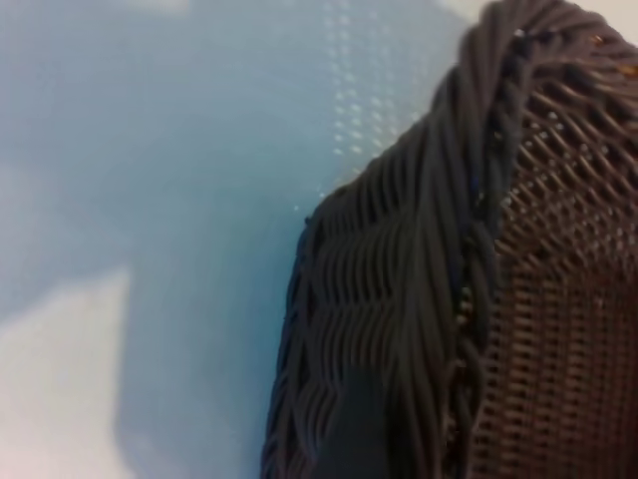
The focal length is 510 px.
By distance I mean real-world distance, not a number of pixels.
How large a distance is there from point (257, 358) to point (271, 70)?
115mm

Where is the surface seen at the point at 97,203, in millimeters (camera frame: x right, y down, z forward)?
(-75, -8, 169)

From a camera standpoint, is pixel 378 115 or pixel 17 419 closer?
pixel 17 419

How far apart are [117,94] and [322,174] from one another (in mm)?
87

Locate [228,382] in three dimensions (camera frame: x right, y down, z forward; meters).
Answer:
(-0.037, 0.060, 0.200)

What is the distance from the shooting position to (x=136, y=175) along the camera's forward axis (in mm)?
177

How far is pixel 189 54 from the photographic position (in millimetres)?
186

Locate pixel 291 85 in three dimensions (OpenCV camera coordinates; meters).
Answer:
(-0.014, -0.058, 0.212)

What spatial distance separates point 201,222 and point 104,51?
65mm

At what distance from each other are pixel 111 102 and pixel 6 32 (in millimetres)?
34

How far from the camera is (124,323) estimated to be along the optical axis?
0.176m

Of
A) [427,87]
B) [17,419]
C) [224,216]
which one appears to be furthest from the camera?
[427,87]

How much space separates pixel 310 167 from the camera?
0.717 feet

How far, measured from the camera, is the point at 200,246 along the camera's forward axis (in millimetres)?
191

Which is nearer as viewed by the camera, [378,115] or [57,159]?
[57,159]

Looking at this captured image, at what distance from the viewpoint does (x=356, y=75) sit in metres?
0.231

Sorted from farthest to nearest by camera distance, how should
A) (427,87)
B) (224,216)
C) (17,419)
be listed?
1. (427,87)
2. (224,216)
3. (17,419)

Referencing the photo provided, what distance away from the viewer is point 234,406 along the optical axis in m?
0.202

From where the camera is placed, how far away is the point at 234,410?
202mm

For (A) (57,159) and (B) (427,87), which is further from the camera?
(B) (427,87)

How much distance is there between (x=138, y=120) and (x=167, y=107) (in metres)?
0.012

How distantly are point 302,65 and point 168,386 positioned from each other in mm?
136

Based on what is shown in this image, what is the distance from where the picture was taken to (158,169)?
18.1 centimetres
